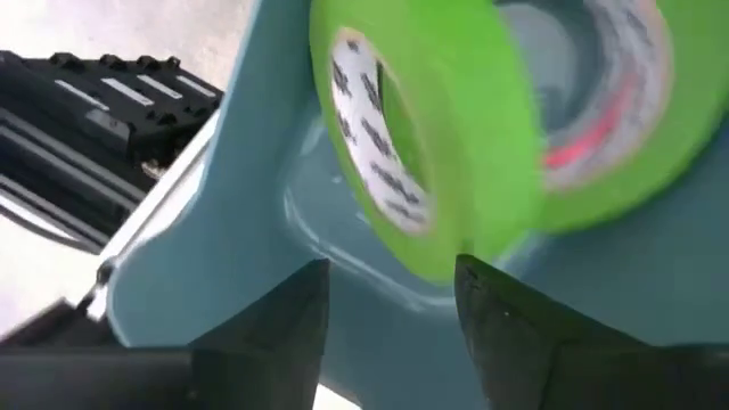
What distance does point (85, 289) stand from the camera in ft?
0.553

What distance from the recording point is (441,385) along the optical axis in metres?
0.198

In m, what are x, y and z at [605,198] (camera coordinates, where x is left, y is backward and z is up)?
(-0.099, -0.149, 0.003)

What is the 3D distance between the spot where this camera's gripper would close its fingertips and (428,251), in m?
0.026

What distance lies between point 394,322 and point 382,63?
168 mm

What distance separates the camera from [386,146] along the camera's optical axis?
5.22 inches

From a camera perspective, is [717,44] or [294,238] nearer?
[717,44]

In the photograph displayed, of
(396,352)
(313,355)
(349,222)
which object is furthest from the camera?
(349,222)

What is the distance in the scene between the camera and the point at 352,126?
0.456 ft

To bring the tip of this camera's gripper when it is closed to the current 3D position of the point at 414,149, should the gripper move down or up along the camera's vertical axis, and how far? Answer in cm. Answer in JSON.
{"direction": "up", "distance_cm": 3.6}

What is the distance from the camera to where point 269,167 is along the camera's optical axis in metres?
0.211

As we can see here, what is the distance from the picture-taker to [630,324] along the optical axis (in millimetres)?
136

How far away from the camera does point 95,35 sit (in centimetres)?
108.2

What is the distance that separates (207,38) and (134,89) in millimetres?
812

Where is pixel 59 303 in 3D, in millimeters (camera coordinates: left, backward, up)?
(140, -170, -45)

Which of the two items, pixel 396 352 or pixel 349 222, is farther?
pixel 349 222

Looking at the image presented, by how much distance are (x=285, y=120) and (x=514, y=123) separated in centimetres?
13.1

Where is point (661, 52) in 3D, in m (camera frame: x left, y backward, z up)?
(-0.105, -0.127, 0.054)

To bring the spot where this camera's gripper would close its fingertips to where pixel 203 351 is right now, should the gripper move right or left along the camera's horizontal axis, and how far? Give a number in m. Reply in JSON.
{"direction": "left", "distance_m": 0.026}

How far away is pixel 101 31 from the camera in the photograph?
42.27 inches

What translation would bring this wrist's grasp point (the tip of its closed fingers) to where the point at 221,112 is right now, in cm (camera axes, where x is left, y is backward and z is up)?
(6.7, -3.8, 5.6)

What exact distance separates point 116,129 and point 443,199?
0.257m

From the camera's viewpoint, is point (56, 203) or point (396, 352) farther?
point (56, 203)

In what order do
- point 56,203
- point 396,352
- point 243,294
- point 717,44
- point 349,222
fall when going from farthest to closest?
point 56,203 > point 349,222 > point 396,352 > point 243,294 > point 717,44

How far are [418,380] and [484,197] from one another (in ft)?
0.457

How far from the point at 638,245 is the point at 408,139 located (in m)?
0.111

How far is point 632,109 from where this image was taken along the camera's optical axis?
0.139 metres
